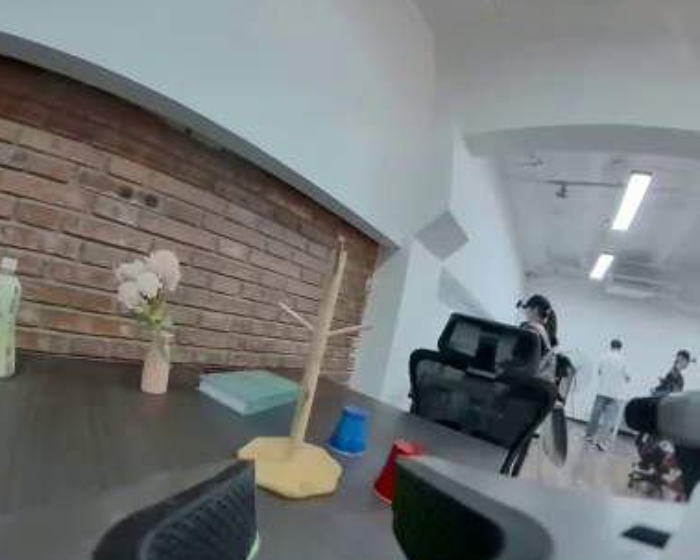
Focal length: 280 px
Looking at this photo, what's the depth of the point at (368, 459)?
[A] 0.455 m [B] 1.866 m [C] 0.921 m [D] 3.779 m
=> [A]
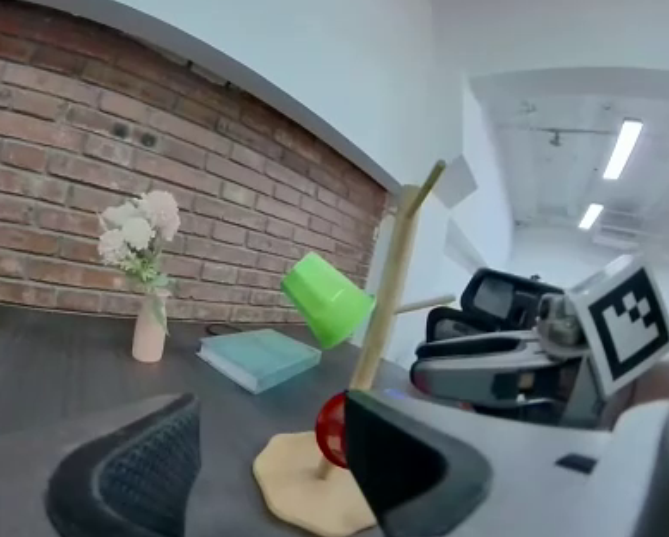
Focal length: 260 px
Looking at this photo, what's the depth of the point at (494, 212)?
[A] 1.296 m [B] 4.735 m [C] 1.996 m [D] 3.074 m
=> [D]
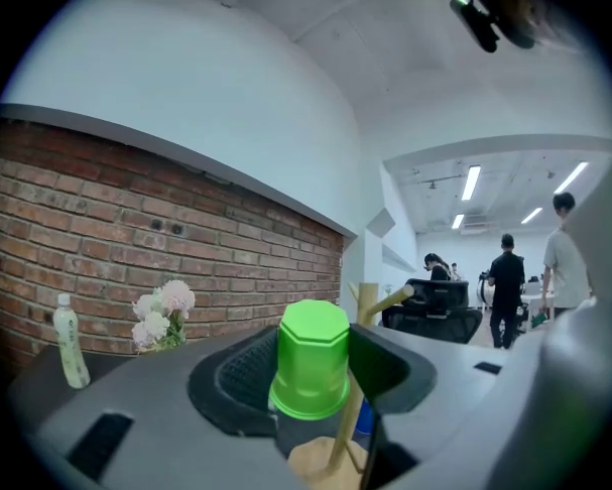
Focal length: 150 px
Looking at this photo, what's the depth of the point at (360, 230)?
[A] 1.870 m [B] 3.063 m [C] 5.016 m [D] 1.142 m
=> [D]
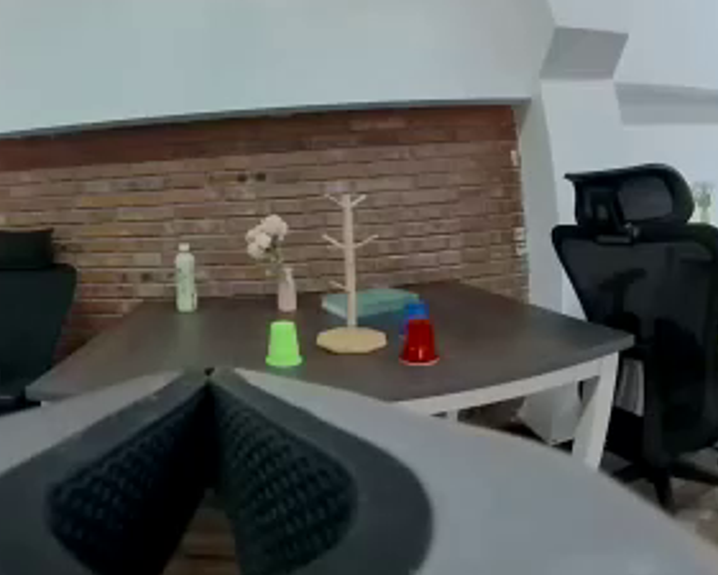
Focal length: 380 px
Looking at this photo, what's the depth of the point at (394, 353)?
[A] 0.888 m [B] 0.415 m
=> [A]
